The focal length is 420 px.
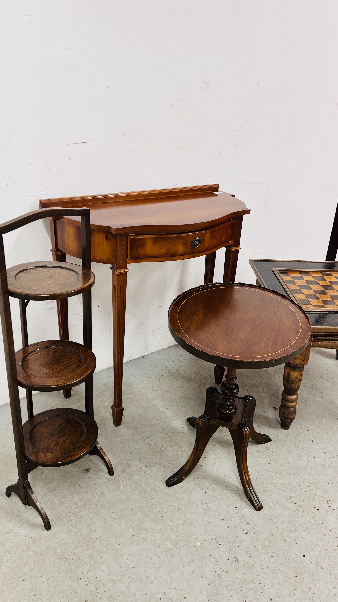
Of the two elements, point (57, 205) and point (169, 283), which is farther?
point (169, 283)

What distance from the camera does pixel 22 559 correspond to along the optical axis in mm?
1463

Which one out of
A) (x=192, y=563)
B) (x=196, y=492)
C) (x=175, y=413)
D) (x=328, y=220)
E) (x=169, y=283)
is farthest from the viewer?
(x=328, y=220)

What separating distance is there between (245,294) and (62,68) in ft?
4.11

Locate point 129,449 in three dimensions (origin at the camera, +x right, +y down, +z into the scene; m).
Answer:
(-0.18, 0.68, 1.96)

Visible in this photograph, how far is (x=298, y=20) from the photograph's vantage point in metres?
2.63

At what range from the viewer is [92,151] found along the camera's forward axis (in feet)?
6.65

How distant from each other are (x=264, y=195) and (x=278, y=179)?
0.17m

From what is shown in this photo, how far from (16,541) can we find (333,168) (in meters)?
3.15

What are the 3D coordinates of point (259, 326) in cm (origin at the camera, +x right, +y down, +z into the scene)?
(35, 10, 163)

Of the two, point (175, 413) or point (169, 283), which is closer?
point (175, 413)

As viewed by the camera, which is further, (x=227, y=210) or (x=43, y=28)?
(x=227, y=210)

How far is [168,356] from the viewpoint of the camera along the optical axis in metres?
2.71

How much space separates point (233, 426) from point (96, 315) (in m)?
1.03

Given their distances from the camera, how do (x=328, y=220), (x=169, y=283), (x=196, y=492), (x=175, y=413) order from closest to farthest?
(x=196, y=492), (x=175, y=413), (x=169, y=283), (x=328, y=220)

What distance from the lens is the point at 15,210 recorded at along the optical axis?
1.90 m

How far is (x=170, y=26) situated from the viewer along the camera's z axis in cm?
211

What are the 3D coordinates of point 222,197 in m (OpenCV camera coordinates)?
(0.30, -0.58, 2.38)

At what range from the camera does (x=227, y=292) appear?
75.0 inches

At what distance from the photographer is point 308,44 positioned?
2.74 m

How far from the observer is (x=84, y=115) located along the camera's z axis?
76.5 inches

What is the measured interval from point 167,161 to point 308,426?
5.25 ft

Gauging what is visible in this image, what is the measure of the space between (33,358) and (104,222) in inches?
23.9
